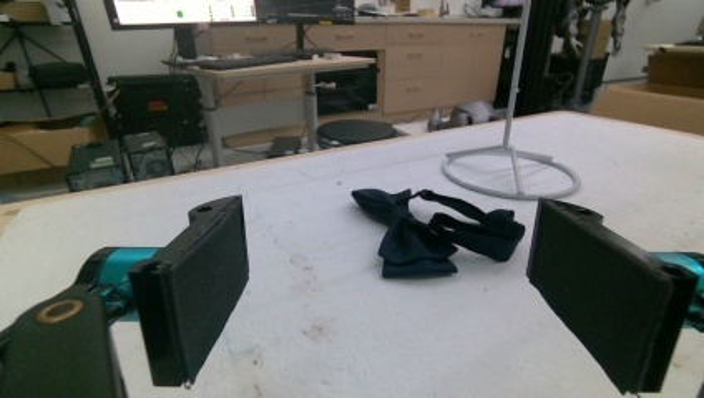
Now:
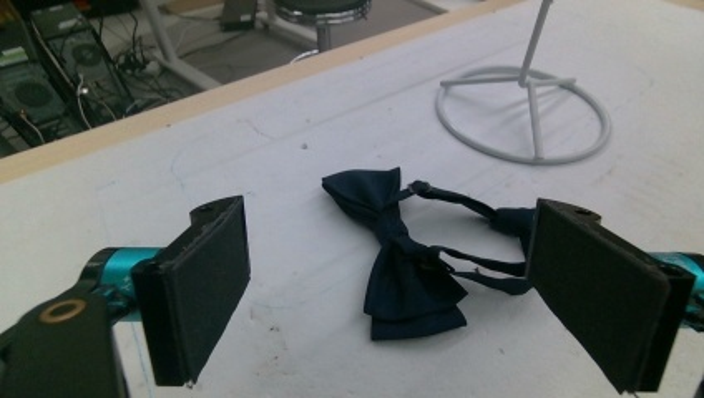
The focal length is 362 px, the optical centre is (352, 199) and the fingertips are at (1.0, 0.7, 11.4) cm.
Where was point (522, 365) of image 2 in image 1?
[502, 298]
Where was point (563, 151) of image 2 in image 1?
[541, 193]
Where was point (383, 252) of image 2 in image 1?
[394, 226]
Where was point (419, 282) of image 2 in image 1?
[420, 241]
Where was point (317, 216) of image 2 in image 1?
[346, 216]
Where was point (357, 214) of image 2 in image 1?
[376, 211]
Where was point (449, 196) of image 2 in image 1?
[448, 198]
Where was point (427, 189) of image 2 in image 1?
[431, 194]
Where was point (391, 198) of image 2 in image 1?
[403, 198]
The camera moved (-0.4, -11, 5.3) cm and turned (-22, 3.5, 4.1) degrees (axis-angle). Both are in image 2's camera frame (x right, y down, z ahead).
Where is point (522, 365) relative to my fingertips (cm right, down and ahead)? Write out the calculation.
In image 1: (502, 298)
Lens distortion: small
Corrected for the turn = (502, 298) rotated by (22, -3.5, -4.1) degrees = (475, 146)
Shift in y = 146 − 365 = -219 px
Pixels from centre = 146 − 199 = -53 px
Depth = (focal length × move down − pixels from centre × move ahead) / shift = (362 × (-11) − (-53) × 5.3) / (-219) = (-3982 − (-280.9)) / (-219) = -3701.1 / (-219) = 16.9 cm
Right of the camera ≈ 8.0 cm
Down from the camera ≈ 7.9 cm
Offset = (right, down, depth) − fingertips = (8.0, 7.9, 16.9) − (1.0, 0.7, 11.4) = (7.0, 7.2, 5.5) cm
Between the fingers? no
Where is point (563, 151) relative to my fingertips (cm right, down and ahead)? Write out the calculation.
In image 1: (541, 193)
Lens distortion: small
Corrected for the turn = (541, 193) rotated by (22, -3.5, -4.1) degrees = (523, 34)
Shift in y = 34 − 151 = -117 px
Pixels from centre = 34 − 199 = -165 px
Depth = (focal length × move down − pixels from centre × move ahead) / shift = (362 × (-11) − (-165) × 5.3) / (-117) = (-3982 − (-874.5)) / (-117) = -3107.5 / (-117) = 26.6 cm
Right of the camera ≈ 15.7 cm
Down from the camera ≈ -3.5 cm
Offset = (right, down, depth) − fingertips = (15.7, -3.5, 26.6) − (1.0, 0.7, 11.4) = (14.7, -4.2, 15.2) cm
Between the fingers? no
